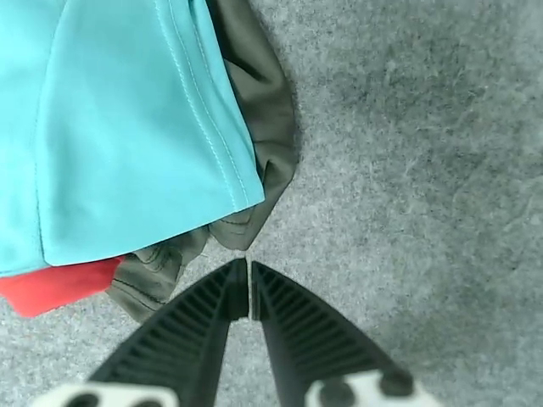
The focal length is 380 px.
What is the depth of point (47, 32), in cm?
15.1
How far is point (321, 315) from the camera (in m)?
0.102
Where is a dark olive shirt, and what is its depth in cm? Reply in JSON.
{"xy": [262, 109], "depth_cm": 20.6}
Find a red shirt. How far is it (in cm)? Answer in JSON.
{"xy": [51, 288], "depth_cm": 16.6}
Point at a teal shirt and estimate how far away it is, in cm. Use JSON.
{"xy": [109, 127], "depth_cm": 16.1}
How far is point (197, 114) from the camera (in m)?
0.180
